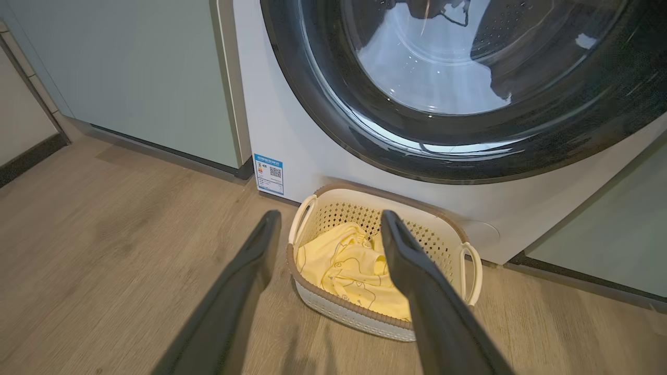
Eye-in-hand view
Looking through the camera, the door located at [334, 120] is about 15.2 inches away.
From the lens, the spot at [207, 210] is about 24.1 inches away.
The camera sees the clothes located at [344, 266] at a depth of 17.3 inches.
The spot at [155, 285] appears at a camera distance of 18.9 inches.
